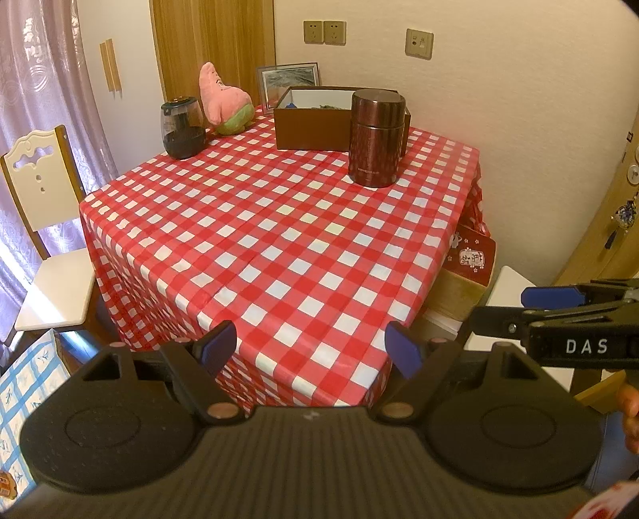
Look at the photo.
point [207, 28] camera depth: 68.4 cm
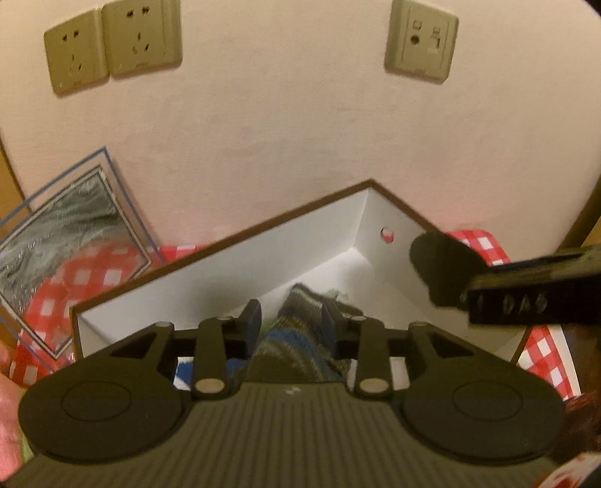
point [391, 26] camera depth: 21.3 cm
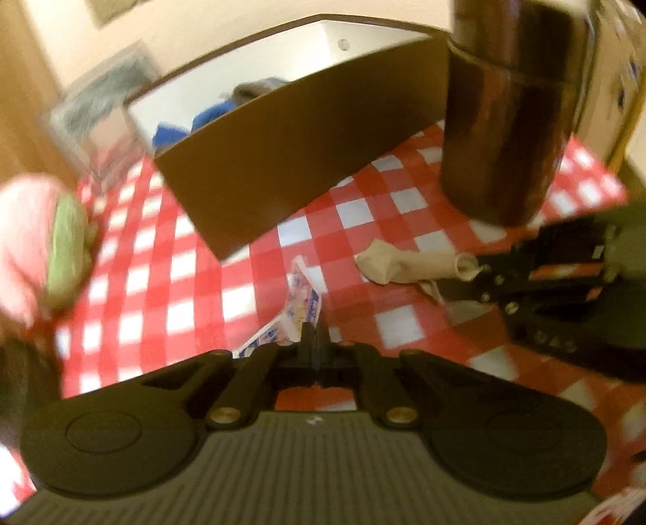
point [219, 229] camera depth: 22.7 cm
